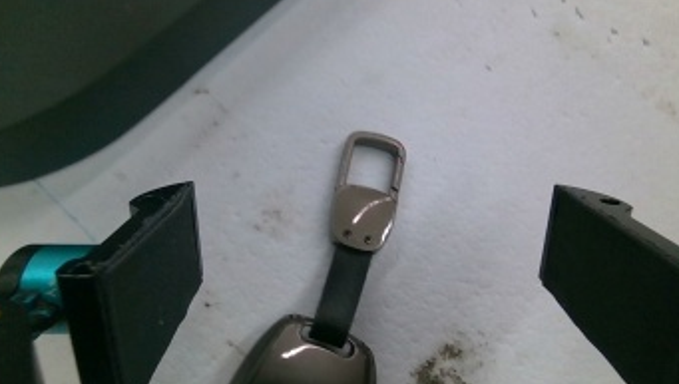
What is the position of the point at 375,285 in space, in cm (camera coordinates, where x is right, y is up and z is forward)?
(1.1, -3.0, 14.0)

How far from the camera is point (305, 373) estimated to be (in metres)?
0.112

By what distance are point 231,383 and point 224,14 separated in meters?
0.119

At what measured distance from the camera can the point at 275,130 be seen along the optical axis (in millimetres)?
154

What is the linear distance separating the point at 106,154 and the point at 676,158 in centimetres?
21.1

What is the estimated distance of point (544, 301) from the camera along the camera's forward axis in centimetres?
14.4

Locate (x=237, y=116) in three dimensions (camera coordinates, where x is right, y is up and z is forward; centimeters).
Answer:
(-3.7, 2.7, 15.4)

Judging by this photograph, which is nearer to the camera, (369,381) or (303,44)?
(369,381)

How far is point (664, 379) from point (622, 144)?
0.411ft

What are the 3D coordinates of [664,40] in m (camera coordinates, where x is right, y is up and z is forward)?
(0.140, 0.066, 0.188)

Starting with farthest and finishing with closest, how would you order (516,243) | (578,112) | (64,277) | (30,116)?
1. (578,112)
2. (516,243)
3. (30,116)
4. (64,277)

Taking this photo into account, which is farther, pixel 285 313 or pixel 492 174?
pixel 492 174

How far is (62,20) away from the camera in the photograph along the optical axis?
0.517 ft

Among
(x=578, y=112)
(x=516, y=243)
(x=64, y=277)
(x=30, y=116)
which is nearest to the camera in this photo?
(x=64, y=277)

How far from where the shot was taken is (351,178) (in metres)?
0.151

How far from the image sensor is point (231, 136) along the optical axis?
15.1cm

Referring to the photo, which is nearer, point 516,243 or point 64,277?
point 64,277

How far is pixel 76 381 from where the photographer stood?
0.341 feet

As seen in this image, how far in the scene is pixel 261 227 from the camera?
142 millimetres

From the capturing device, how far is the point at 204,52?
0.504 feet

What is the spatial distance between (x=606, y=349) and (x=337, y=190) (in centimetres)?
8.4

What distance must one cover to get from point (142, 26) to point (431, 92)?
0.370ft

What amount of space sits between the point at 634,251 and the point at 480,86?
109 mm
